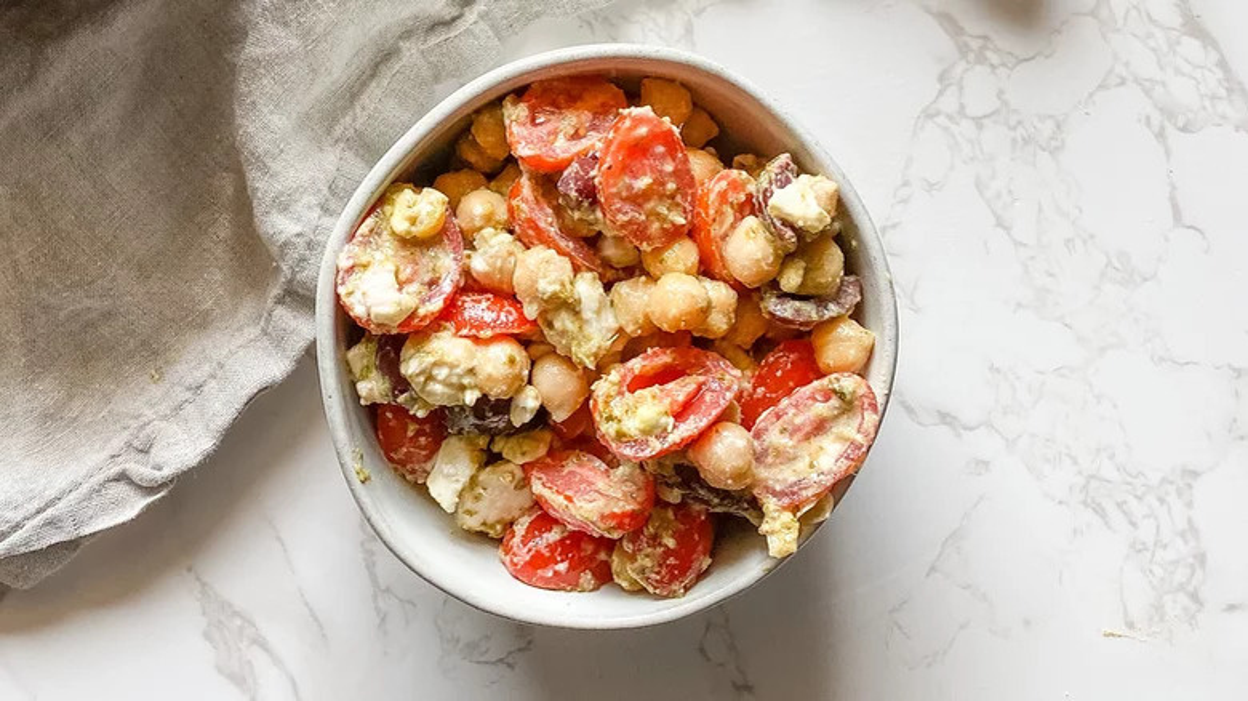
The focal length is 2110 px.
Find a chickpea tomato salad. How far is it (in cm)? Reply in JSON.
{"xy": [610, 336], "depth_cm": 42.9}
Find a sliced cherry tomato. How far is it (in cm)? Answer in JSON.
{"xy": [810, 450], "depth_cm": 42.6}
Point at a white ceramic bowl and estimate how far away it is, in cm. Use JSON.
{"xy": [413, 506], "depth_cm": 44.6}
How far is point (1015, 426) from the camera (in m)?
0.490
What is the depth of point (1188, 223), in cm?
49.4
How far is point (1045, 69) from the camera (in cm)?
49.0
